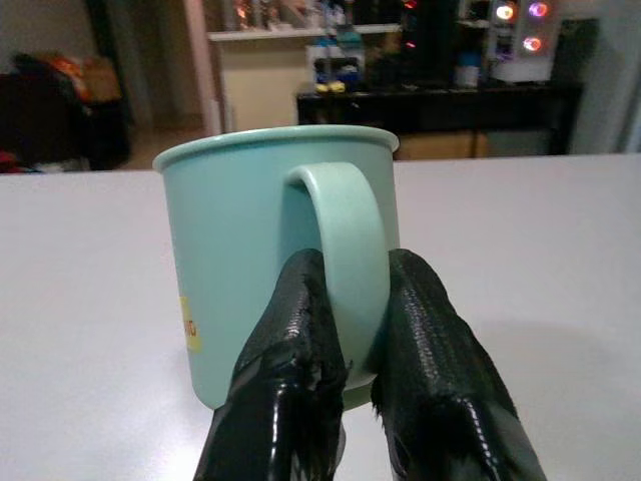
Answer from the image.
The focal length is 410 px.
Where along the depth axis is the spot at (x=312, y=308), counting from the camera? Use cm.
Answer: 6.8 cm
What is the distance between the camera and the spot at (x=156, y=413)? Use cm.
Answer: 23.6 cm
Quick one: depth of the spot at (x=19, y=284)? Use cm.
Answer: 38.0 cm
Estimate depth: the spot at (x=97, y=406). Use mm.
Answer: 243 mm
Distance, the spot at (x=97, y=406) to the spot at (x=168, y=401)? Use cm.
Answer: 4.3 cm
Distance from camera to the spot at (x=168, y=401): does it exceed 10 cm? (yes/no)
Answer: Yes
